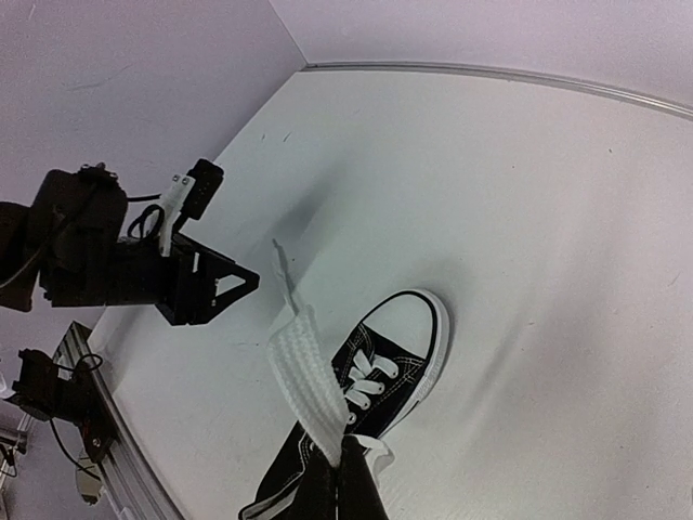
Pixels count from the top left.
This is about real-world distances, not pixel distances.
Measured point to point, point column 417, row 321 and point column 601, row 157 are 11.1 in apart.
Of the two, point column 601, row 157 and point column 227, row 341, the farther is point column 227, row 341.
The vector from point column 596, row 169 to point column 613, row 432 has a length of 10.5 in.
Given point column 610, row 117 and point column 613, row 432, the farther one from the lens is point column 610, row 117.
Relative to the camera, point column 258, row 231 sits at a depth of 20.1 in.
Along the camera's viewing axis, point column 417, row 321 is 11.7 in out.
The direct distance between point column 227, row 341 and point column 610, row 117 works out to 21.5 in.
